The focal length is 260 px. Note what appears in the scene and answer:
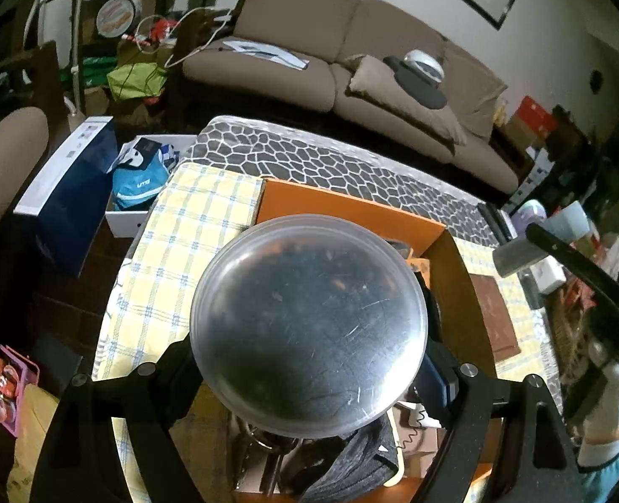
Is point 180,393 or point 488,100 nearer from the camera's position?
point 180,393

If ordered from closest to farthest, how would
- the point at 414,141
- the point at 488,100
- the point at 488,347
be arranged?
the point at 488,347
the point at 414,141
the point at 488,100

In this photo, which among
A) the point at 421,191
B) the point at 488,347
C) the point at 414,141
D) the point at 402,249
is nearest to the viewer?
the point at 488,347

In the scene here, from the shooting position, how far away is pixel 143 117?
0.900 metres

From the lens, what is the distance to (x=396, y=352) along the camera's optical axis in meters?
0.079

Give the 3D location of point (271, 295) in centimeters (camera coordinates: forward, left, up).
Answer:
(8.8, 1.3, -1.5)

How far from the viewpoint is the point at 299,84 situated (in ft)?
2.627

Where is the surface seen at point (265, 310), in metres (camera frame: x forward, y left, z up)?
(0.085, 0.015, -0.020)

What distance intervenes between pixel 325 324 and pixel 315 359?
13 millimetres

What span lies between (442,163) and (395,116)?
0.350m

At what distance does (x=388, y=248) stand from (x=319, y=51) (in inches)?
57.83

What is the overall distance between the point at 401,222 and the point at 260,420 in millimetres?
271

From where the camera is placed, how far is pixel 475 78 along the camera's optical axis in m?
1.125

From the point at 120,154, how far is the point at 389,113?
974 mm

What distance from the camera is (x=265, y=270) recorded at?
0.301 ft

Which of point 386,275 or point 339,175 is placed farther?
point 339,175

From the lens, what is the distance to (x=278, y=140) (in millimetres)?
459

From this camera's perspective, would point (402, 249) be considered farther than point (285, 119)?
No

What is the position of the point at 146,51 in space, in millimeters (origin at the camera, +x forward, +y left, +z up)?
(654, 657, 803)

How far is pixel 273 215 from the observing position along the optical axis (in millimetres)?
276

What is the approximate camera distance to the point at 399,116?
0.880 metres

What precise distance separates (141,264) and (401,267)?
258 millimetres

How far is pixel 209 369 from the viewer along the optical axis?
0.246 feet
